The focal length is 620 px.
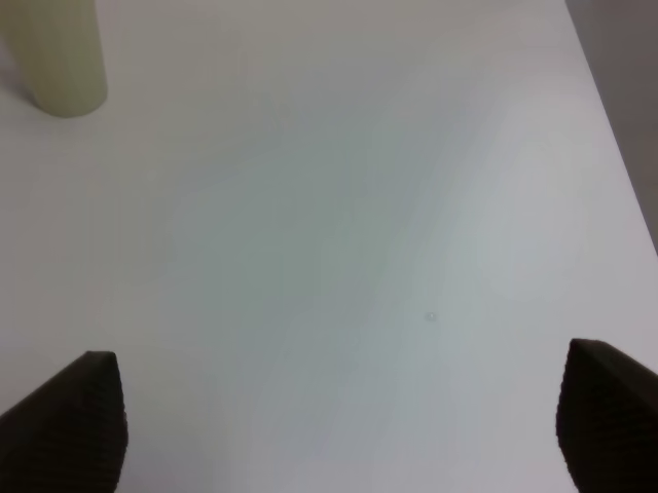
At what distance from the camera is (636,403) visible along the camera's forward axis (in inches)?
3.75

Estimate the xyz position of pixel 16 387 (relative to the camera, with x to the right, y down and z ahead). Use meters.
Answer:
(-0.175, 0.078, 0.354)

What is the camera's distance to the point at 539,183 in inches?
19.66

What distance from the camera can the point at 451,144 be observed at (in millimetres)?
515

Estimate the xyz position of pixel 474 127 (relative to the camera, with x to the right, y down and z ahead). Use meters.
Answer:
(0.126, -0.105, 0.531)

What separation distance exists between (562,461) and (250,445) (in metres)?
0.182

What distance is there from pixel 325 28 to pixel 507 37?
181 mm

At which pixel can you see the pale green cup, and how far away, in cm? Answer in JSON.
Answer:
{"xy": [58, 58], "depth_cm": 41.7}

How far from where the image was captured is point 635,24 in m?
0.728

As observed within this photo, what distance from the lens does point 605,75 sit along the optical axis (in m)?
0.792

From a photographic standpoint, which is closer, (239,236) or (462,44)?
(239,236)

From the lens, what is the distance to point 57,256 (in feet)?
1.340

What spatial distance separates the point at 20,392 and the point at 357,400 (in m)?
0.192

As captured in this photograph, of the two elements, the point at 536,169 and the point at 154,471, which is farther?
the point at 536,169

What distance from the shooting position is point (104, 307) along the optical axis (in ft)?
1.280

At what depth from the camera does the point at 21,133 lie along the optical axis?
18.29 inches

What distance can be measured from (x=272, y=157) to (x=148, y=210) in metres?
0.104
